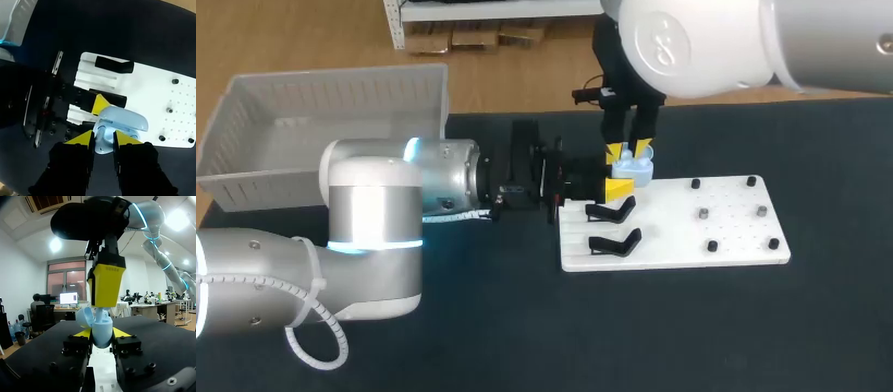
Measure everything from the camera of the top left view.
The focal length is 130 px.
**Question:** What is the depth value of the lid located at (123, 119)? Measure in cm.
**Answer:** 11.3 centimetres

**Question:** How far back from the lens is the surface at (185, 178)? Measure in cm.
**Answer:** 25.0 centimetres

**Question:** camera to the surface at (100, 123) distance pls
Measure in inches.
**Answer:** 5.0 inches

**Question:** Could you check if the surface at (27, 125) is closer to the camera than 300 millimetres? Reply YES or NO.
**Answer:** YES

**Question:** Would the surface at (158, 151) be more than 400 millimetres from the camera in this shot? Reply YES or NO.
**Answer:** NO

